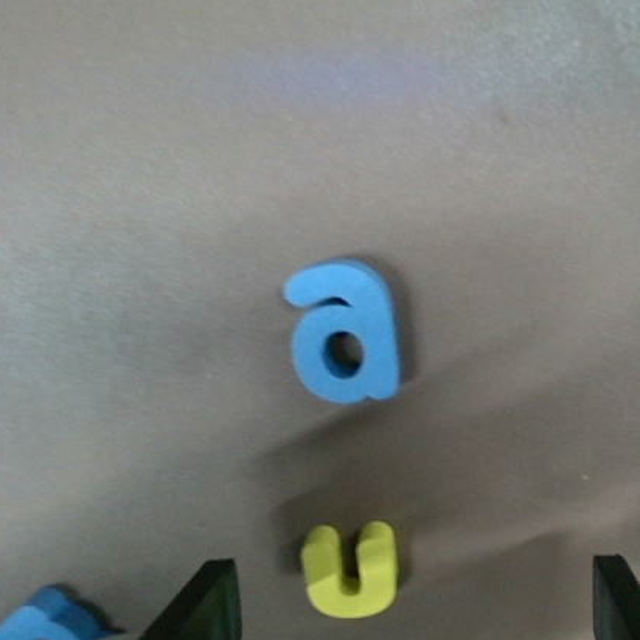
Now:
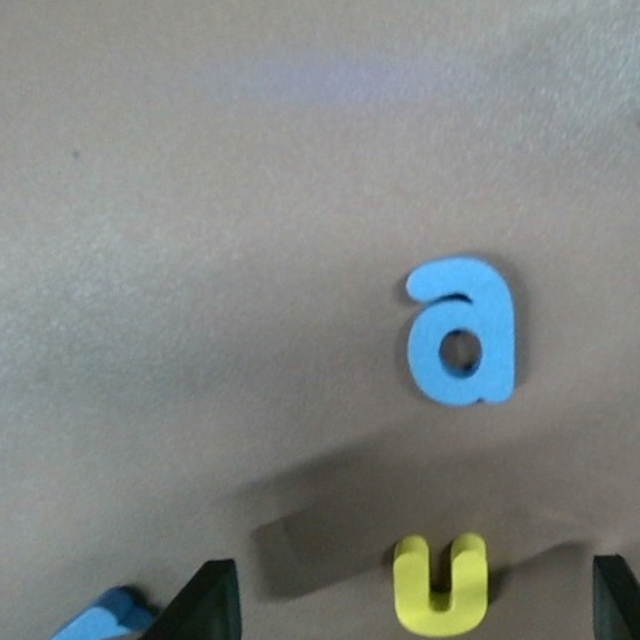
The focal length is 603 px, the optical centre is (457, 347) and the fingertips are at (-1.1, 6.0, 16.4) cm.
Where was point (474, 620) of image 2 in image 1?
[385, 601]
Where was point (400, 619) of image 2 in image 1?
[313, 603]
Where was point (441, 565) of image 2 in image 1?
[351, 551]
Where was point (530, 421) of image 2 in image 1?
[421, 414]
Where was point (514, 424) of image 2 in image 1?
[406, 418]
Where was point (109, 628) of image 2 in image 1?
[43, 625]
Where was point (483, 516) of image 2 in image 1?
[387, 504]
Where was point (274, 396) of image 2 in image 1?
[177, 401]
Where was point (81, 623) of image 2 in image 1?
[14, 622]
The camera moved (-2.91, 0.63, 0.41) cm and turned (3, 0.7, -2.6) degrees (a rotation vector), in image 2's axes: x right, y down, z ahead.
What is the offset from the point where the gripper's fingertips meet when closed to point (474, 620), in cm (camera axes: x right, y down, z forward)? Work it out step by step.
Same point in image 1: (385, 601)
Lens distortion: small
Without the rotation = (385, 601) rotated by (-3, -0.7, 2.6) degrees = (363, 636)
Disparity in x = 363 − 474 = -111 px
Pixels from centre = 363 − 457 = -94 px
Depth = (focal length × move right − pixels from centre × move ahead) / disparity = (603 × (-2.91) − (-94) × 0.41) / (-111) = (-1754.73 − (-38.54)) / (-111) = -1716.19 / (-111) = 15.5 cm
Right of the camera = (x − centre x) × depth / focal length = (474 − 457) × 15.5 / 603 = 0.4 cm
Down from the camera = (y − centre y) × depth / focal length = (620 − 347) × 15.5 / 603 = 7.0 cm
Offset = (right, down, depth) − fingertips = (0.4, 7.0, 15.5) − (-1.1, 6.0, 16.4) = (1.5, 1.0, -0.9) cm
Between the fingers? yes
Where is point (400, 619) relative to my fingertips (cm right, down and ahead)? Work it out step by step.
Same point in image 1: (313, 603)
Lens distortion: small
Without the rotation = (313, 603) rotated by (-3, -0.7, 2.6) degrees = (289, 635)
Disparity in x = 289 − 400 = -111 px
Pixels from centre = 289 − 457 = -168 px
Depth = (focal length × move right − pixels from centre × move ahead) / disparity = (603 × (-2.91) − (-168) × 0.41) / (-111) = (-1754.73 − (-68.88)) / (-111) = -1685.85 / (-111) = 15.2 cm
Right of the camera = (x − centre x) × depth / focal length = (400 − 457) × 15.2 / 603 = -1.4 cm
Down from the camera = (y − centre y) × depth / focal length = (619 − 347) × 15.2 / 603 = 6.9 cm
Offset = (right, down, depth) − fingertips = (-1.4, 6.9, 15.2) − (-1.1, 6.0, 16.4) = (-0.3, 0.9, -1.2) cm
Between the fingers? yes
